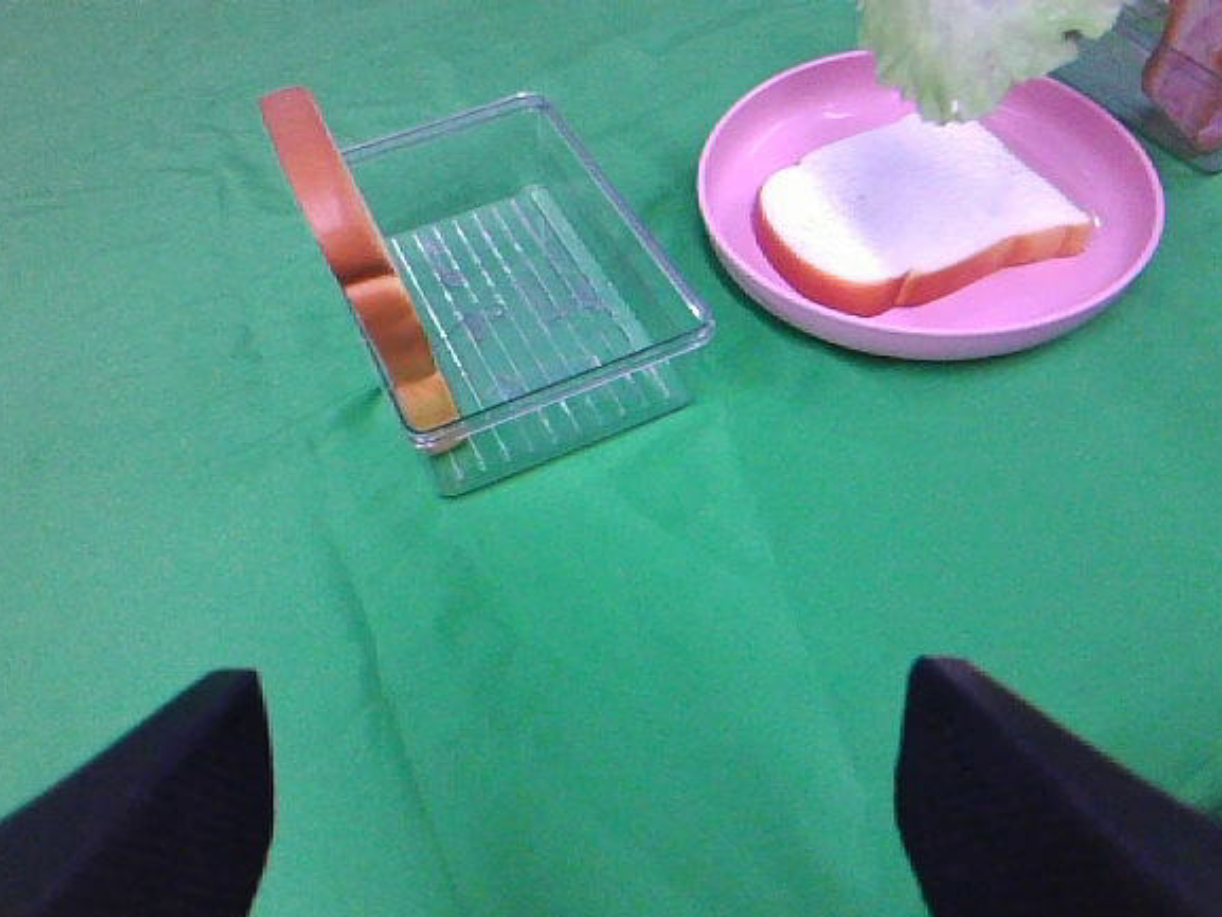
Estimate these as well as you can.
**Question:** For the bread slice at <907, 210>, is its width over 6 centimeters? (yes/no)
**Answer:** Yes.

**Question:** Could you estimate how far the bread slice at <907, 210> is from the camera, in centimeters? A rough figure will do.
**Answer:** Roughly 49 centimeters from the viewpoint.

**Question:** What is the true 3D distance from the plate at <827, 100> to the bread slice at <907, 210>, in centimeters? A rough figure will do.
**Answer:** I'd say 10 centimeters.

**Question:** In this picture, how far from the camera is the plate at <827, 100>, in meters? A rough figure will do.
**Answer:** That's 0.56 meters.

